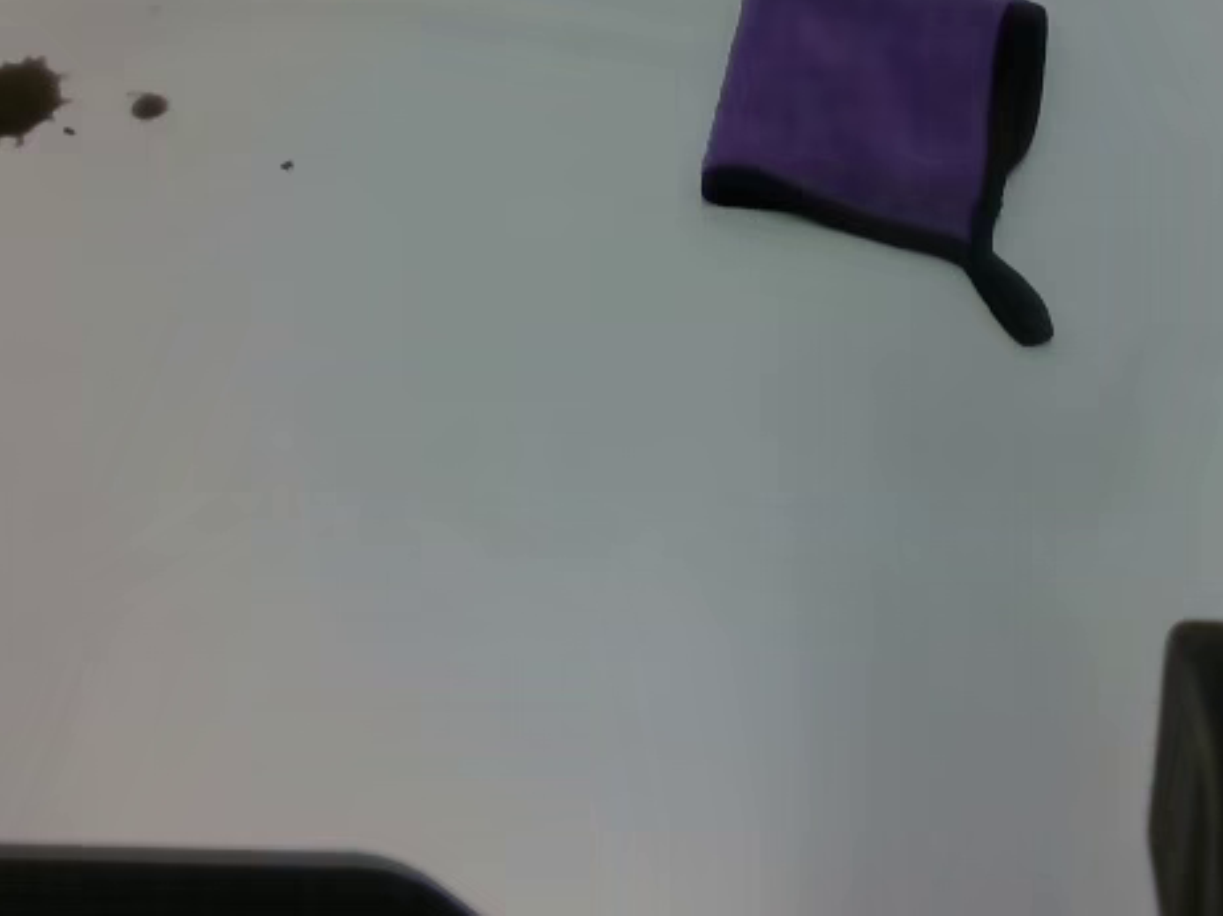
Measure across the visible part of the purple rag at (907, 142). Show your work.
Actual size ≈ 10.9 cm
Endpoints: (720, 97), (1013, 168)
Size in pixels = √((1013 − 720)² + (168 − 97)²) = 301 px
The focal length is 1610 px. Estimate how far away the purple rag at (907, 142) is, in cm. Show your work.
Depth = focal length × actual size ÷ size in pixels = 1610 × 10.9 ÷ 301 = 58.3 cm
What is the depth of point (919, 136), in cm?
57.9
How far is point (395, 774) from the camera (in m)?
0.48
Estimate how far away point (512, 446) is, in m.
0.53
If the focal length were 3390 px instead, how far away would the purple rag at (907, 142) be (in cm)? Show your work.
Depth = focal length × actual size ÷ size in pixels = 3390 × 10.9 ÷ 301 = 122.8 cm
